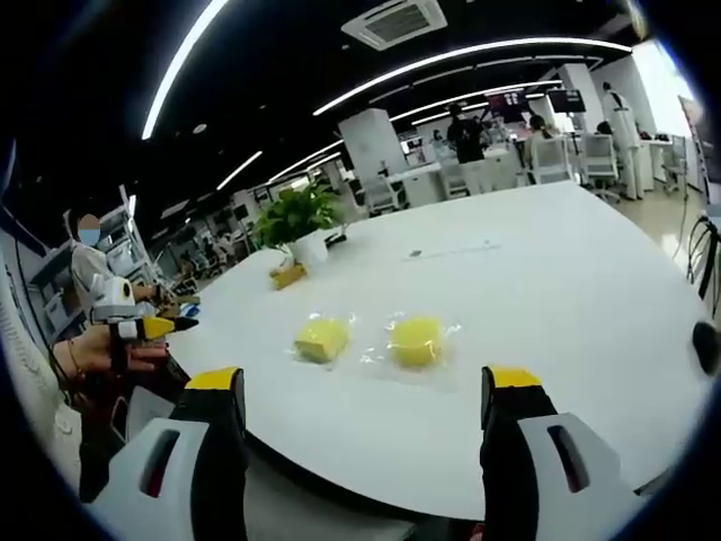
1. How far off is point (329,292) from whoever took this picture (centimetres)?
67.7 centimetres
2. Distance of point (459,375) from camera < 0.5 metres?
Yes
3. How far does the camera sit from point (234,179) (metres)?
4.983 metres
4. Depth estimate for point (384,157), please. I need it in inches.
208.6 inches
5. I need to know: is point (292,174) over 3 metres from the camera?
Yes
